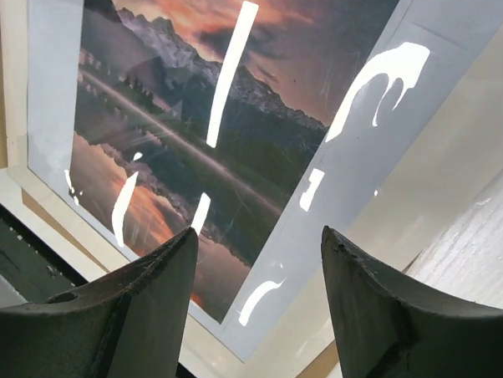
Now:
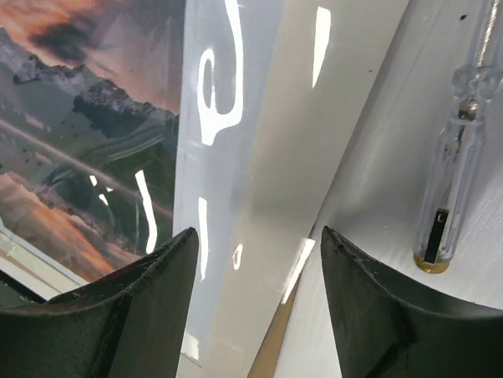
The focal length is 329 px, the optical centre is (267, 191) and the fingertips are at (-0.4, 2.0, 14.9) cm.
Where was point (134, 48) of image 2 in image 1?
[307, 64]
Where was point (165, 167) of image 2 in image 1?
[293, 169]
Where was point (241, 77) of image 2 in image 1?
[407, 104]
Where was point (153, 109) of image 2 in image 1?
[303, 116]
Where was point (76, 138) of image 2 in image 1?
[202, 127]
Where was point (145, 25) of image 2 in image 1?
[328, 48]
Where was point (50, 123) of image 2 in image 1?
[179, 108]
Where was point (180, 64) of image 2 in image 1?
[348, 86]
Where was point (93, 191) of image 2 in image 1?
[197, 177]
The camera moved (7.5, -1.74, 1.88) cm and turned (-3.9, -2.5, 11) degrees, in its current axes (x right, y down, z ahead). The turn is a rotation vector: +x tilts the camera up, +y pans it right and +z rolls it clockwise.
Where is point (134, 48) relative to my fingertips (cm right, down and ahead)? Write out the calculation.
In image 1: (307, 64)
Lens distortion: small
Without the rotation = (307, 64) rotated by (3.9, 2.5, -11) degrees = (295, 30)
Parallax in x = 295 − 134 = 161 px
Pixels from centre = 295 − 267 = 28 px
Depth = (focal length × move right − pixels from centre × move ahead) ÷ parallax = (329 × 7.5 − 28 × 1.88) ÷ 161 = (2467.5 − 52.64) ÷ 161 = 2414.86 ÷ 161 = 15.0 cm
Right of the camera = (x − centre x) × depth ÷ focal length = (134 − 267) × 15.0 ÷ 329 = -6.1 cm
Down from the camera = (y − centre y) × depth ÷ focal length = (48 − 191) × 15.0 ÷ 329 = -6.5 cm
From the fingertips = (right, down, depth) − fingertips = (-6.1, -6.5, 15.0) − (-0.4, 2.0, 14.9) = (-5.7, -8.5, 0.1) cm
Between the fingers? no
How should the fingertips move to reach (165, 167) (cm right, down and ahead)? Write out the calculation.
In image 1: (293, 169)
Lens distortion: small
Without the rotation = (293, 169) rotated by (3.9, 2.5, -11) degrees = (301, 140)
Parallax in x = 301 − 165 = 136 px
Pixels from centre = 301 − 267 = 34 px
Depth = (focal length × move right − pixels from centre × move ahead) ÷ parallax = (329 × 7.5 − 34 × 1.88) ÷ 136 = (2467.5 − 63.92) ÷ 136 = 2403.58 ÷ 136 = 17.7 cm
Right of the camera = (x − centre x) × depth ÷ focal length = (165 − 267) × 17.7 ÷ 329 = -5.5 cm
Down from the camera = (y − centre y) × depth ÷ focal length = (167 − 191) × 17.7 ÷ 329 = -1.3 cm
From the fingertips = (right, down, depth) − fingertips = (-5.5, -1.3, 17.7) − (-0.4, 2.0, 14.9) = (-5.1, -3.3, 2.8) cm
Between the fingers? no
